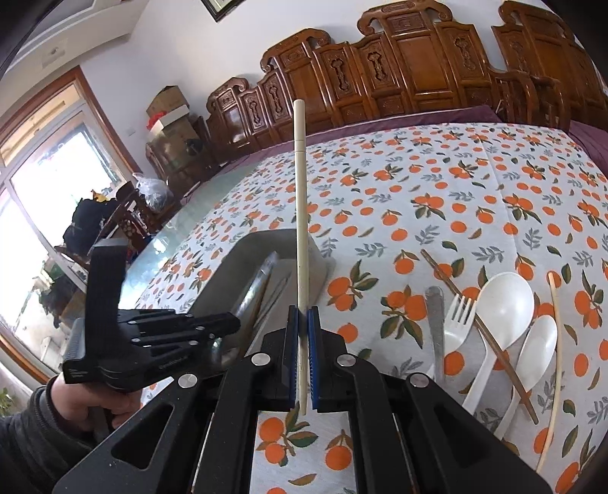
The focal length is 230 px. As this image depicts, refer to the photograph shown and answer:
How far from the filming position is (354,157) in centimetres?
48.9

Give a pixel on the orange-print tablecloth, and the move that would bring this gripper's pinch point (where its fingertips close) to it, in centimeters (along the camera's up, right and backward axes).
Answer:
(418, 197), offset (12.2, 16.5, -17.2)

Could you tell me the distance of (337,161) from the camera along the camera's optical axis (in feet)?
1.681

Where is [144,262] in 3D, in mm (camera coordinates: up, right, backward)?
(-20, -534, -662)

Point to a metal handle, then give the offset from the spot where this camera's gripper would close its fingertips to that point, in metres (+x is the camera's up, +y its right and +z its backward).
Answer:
(435, 315), offset (-0.016, 0.116, -0.048)

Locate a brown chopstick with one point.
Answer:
(478, 323)

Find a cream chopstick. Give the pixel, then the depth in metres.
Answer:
[301, 213], 0.111 metres

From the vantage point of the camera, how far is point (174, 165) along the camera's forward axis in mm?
1700

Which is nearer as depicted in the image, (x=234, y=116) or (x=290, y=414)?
(x=290, y=414)

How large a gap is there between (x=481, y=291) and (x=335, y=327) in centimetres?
14.2

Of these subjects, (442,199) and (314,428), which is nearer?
(314,428)

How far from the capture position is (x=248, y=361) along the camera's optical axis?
0.255 ft

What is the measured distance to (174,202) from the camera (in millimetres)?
1703

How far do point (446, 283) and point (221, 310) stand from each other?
0.874 feet

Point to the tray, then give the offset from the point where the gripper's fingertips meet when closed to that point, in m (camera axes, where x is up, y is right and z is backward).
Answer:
(246, 251), offset (0.044, -0.079, -0.192)

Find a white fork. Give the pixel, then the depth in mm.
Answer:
[456, 327], 159 mm

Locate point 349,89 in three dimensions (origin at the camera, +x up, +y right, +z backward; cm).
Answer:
(92.2, 25.5, -103.8)

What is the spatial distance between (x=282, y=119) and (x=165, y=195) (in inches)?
45.40

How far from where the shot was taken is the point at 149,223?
140.9 cm

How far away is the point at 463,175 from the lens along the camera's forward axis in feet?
0.946

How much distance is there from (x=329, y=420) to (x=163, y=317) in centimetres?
18.3

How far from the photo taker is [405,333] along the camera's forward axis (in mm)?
183

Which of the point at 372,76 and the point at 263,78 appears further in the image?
the point at 263,78
